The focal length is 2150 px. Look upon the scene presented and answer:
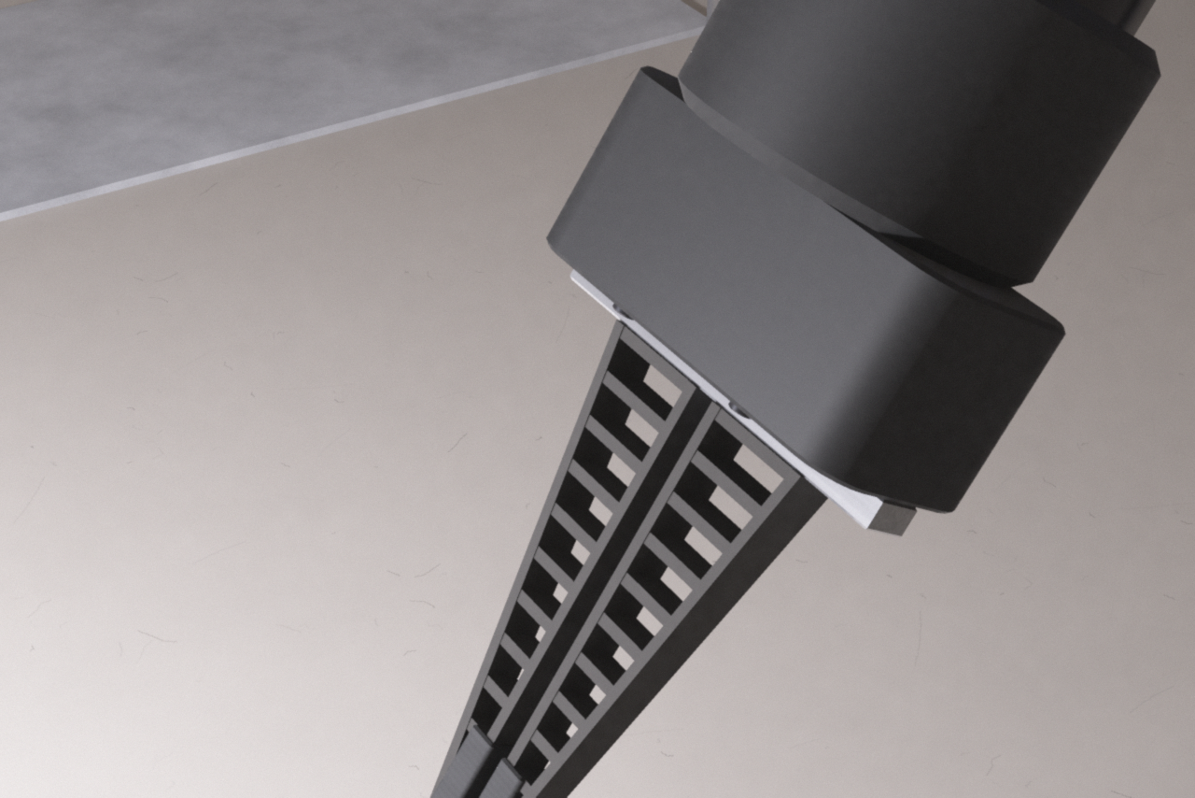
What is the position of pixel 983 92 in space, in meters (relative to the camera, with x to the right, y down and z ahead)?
(0.060, -0.047, 0.332)

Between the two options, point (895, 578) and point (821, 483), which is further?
point (895, 578)

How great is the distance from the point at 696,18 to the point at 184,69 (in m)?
0.35

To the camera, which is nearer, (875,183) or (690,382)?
(875,183)

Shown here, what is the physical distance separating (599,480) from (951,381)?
0.08 metres

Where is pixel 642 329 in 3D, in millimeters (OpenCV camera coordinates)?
(8, -13, 391)

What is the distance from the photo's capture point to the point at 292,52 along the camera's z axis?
1424 millimetres

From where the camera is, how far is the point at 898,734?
0.91m

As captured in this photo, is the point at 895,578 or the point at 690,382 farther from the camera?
the point at 895,578

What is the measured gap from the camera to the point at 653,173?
37.5 cm

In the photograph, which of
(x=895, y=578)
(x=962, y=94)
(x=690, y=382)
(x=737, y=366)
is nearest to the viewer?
(x=962, y=94)

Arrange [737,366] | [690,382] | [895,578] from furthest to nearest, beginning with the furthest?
[895,578], [690,382], [737,366]

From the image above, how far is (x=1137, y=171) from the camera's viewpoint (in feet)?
4.33

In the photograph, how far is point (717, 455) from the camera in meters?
0.38

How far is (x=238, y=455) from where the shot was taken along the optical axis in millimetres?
1064

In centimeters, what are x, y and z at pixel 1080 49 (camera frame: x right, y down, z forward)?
(7.5, -5.4, 33.3)

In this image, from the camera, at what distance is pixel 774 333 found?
13.78 inches

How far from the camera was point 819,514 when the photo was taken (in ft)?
3.39

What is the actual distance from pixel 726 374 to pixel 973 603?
650 mm

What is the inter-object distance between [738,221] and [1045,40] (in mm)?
59

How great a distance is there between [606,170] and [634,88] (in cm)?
1.5

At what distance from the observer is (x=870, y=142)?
1.098 ft
